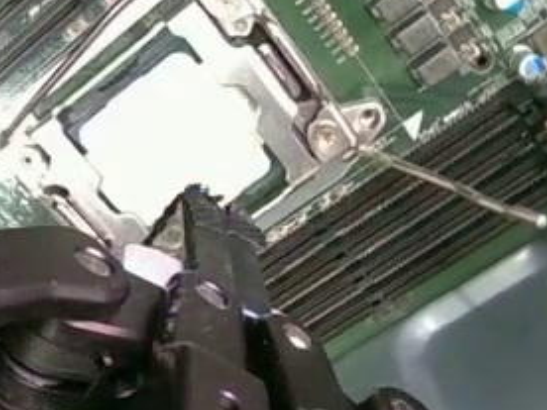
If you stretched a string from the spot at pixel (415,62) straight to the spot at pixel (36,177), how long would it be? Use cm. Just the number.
10.9
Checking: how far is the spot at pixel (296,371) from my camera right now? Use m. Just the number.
0.116
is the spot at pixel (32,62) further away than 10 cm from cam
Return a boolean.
true
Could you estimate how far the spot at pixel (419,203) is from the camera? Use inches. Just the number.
9.4
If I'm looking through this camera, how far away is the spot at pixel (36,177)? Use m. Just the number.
0.221
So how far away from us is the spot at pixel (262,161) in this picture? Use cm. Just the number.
22.4
